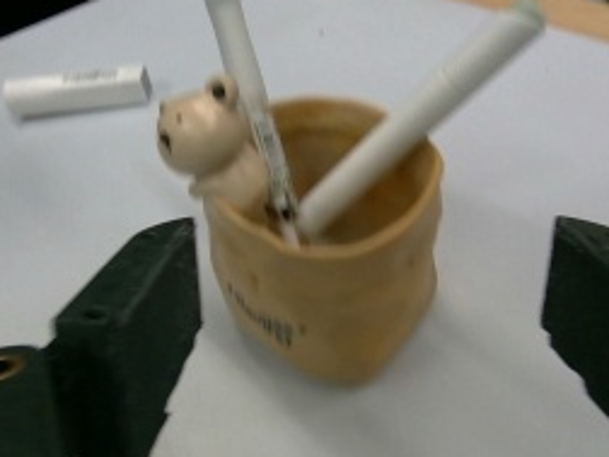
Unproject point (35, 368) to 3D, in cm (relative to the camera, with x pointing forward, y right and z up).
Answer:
(6.7, -3.4, -1.8)

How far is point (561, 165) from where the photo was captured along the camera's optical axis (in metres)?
0.26

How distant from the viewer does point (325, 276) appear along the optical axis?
143 mm

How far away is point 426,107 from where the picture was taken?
147 mm

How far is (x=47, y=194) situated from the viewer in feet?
0.96

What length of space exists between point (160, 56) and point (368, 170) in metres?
0.28

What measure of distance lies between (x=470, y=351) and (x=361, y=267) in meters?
0.08

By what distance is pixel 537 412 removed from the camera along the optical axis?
0.18 meters

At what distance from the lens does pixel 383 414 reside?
7.28 inches

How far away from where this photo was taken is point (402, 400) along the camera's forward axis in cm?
18.8

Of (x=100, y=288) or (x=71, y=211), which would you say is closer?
(x=100, y=288)

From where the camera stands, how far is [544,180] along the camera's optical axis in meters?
0.25

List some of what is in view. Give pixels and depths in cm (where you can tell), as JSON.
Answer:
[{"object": "pen cup", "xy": [334, 276], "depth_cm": 14.3}, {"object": "white block", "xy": [76, 90], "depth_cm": 33.3}, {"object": "clear pen", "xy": [235, 59]}, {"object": "white pen", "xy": [424, 107], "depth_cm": 14.7}]

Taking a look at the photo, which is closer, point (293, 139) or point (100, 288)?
point (100, 288)

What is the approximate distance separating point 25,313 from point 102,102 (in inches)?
6.11

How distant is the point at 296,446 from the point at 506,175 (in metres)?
0.16

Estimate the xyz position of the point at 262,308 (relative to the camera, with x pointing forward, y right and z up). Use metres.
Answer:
(0.172, -0.013, -0.026)

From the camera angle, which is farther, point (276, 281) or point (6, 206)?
point (6, 206)
